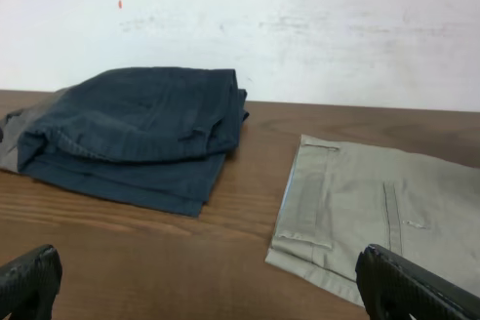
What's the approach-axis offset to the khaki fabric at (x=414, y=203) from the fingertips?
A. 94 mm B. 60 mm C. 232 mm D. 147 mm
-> C
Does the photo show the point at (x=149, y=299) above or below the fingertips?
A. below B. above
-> A
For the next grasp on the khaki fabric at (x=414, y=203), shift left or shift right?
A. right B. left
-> A
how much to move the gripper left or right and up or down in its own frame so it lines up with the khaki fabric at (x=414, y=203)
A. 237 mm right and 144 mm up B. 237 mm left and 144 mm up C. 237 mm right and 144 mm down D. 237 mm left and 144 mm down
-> C
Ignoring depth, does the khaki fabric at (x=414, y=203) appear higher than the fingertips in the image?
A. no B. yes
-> B
